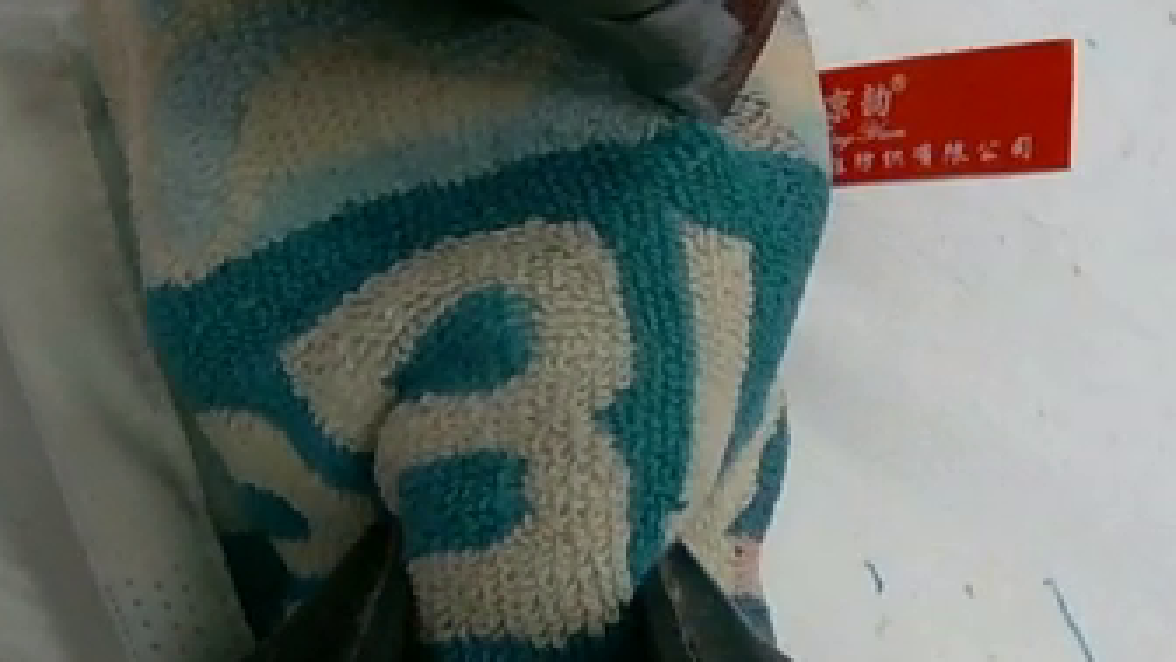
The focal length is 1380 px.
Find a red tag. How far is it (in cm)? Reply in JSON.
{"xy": [988, 110], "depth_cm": 15.8}
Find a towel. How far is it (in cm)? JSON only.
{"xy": [467, 295], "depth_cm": 12.4}
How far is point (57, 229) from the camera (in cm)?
16.3
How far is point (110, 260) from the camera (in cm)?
16.4
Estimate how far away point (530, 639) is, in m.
0.123
